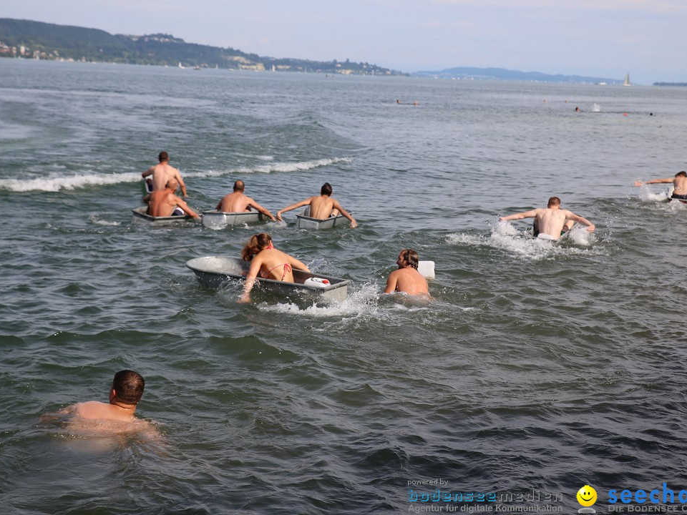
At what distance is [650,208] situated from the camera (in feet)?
71.6

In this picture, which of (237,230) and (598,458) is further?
(237,230)

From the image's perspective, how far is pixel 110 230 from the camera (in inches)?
664

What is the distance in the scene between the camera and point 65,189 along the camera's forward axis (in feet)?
70.7

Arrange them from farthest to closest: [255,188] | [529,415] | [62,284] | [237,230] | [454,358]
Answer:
[255,188] > [237,230] > [62,284] > [454,358] > [529,415]

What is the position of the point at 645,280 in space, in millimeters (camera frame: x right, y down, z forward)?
(6030, 450, 13907)

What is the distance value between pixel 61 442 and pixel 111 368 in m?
2.01

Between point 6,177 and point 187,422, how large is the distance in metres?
17.8

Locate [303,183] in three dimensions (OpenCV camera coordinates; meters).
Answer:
(-1.45, -2.70, 25.61)

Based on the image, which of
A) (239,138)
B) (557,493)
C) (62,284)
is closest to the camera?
(557,493)

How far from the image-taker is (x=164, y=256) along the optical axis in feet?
48.4

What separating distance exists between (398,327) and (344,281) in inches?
45.3

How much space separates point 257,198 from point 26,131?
18152 millimetres

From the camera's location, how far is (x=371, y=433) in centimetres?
771

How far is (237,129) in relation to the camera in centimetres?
4169

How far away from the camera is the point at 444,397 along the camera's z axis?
8627 millimetres

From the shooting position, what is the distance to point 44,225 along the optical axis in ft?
56.1

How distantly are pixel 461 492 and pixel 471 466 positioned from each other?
0.46 meters

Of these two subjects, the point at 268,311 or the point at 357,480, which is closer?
the point at 357,480

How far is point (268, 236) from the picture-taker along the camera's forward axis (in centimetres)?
1200

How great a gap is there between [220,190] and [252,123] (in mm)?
23937

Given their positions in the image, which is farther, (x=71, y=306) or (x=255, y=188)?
(x=255, y=188)

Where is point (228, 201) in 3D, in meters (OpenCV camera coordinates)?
(-2.92, -1.43, 17.92)
